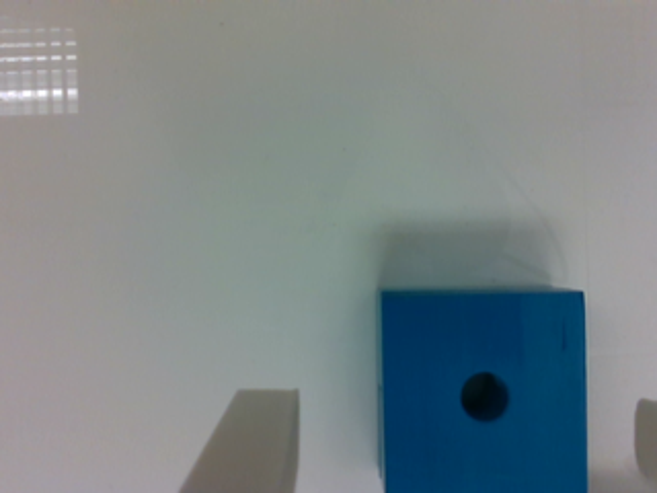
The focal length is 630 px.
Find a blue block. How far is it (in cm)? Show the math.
Position in the image: (485, 366)
Opposite edges: (382, 391), (584, 391)
Apparent size = 584 - 382 = 202 px
Physical size ≈ 6.8 cm
Distance = focal length · physical size / apparent size = 630 · 6.8 / 202 = 21.2 cm
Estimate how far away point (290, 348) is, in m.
0.24
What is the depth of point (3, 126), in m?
0.24
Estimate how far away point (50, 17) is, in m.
0.24
